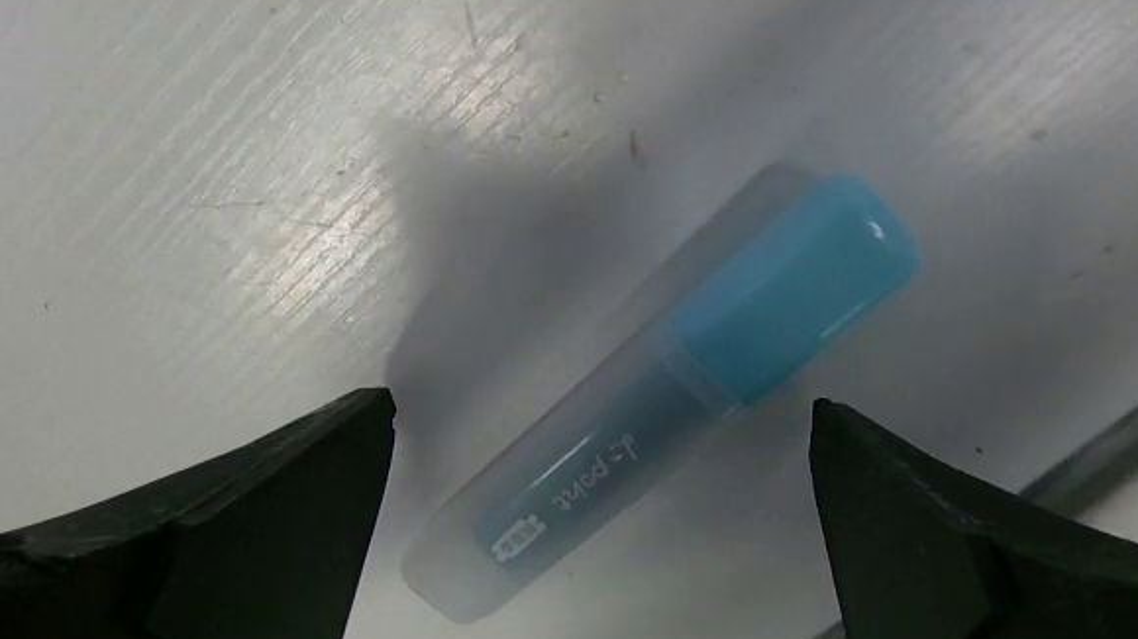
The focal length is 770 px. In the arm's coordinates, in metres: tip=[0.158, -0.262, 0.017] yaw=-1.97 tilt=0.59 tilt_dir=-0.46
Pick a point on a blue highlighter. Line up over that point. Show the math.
Blue highlighter: pixel (834, 253)
Going straight down, the gripper lands at: (596, 414)
Error right in the image ~ 0.041 m
Error up in the image ~ 0.034 m
Image right, in the arm's axes = (cos(yaw), sin(yaw)) = (cos(-1.97), sin(-1.97)) = (-0.389, -0.921)
Image up, in the arm's axes = (-sin(yaw), cos(yaw)) = (0.921, -0.389)
Move = error right * image right + error up * image up = 0.041 * (-0.389, -0.921) + 0.034 * (0.921, -0.389) = (0.015, -0.051) m
Goal = tip + move = (0.158, -0.262) + (0.015, -0.051) = (0.173, -0.313) m
Length of the move = sqrt(0.015**2 + (-0.051)**2) = 0.053 m
Lined up before the move (within 0.02 m)? 0.053 >= 0.02, so no
